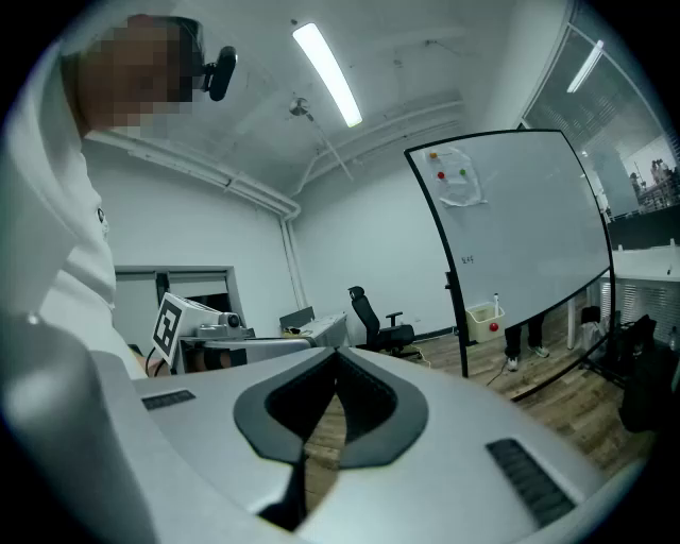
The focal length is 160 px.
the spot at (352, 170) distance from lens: 8.8 ft
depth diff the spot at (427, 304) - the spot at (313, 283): -2.0 ft
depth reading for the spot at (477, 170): 1.7 ft
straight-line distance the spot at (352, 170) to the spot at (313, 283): 7.2 ft
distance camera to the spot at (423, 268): 7.5 ft
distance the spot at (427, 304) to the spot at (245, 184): 10.3 ft
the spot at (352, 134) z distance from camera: 7.3 ft
